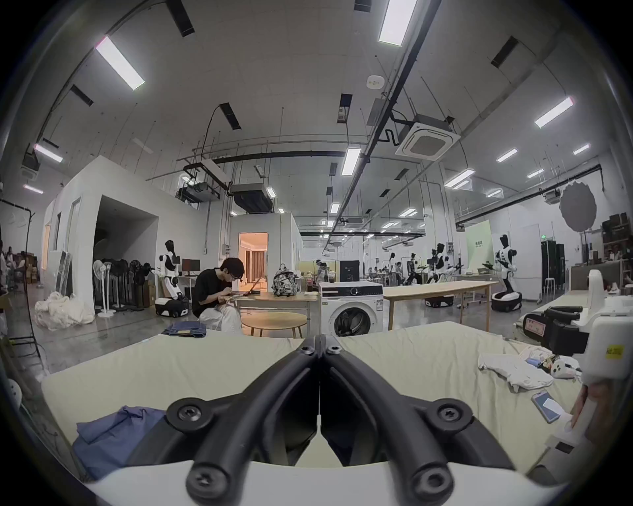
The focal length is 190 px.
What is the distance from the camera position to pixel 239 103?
3751 mm

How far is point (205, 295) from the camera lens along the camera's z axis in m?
1.621

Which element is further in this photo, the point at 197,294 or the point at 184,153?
the point at 184,153

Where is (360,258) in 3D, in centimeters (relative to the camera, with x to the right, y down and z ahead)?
(209.6, 24.6, 886.4)

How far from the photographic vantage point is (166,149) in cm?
478.9

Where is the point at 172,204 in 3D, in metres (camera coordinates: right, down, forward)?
(-4.317, -1.486, 4.425)

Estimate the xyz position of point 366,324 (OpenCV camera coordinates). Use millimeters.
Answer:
(480, 692, 1699)

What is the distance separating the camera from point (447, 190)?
20.449ft

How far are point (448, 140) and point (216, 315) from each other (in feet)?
14.928

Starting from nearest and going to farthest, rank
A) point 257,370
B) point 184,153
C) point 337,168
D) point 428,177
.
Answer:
point 257,370, point 184,153, point 428,177, point 337,168

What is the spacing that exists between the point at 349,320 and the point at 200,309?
1.514 meters

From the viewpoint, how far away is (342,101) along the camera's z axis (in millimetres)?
3980

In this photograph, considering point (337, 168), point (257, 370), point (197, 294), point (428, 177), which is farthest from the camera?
point (337, 168)

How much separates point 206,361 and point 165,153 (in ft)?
26.606

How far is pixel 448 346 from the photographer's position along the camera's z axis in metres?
0.754

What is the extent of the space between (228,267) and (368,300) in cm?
137.5

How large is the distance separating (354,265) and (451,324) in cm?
764.3

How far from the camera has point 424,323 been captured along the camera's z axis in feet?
9.853

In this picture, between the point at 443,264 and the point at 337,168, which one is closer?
the point at 443,264

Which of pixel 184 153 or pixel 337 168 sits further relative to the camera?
pixel 337 168

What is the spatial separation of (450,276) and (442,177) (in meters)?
4.791

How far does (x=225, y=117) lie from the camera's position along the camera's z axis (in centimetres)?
420.5

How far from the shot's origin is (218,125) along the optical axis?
14.578 ft
